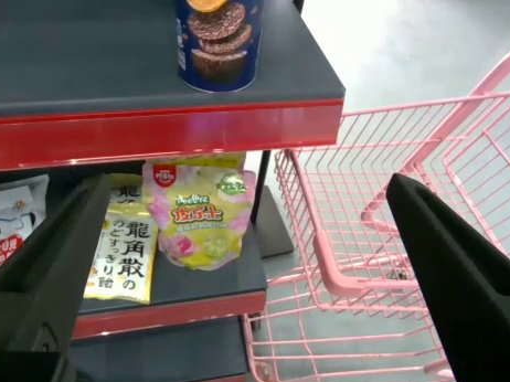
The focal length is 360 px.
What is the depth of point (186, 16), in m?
0.25
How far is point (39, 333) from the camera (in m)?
0.08
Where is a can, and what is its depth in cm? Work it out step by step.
Location: (218, 23)
Opposite edges: (178, 45), (258, 45)
Size in the image = 258 - 178 = 80 px
Physical size ≈ 6.0 cm
Depth = focal length * physical size / size in the image = 360 * 6.0 / 80 = 27.0 cm
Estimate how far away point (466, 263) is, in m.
0.09
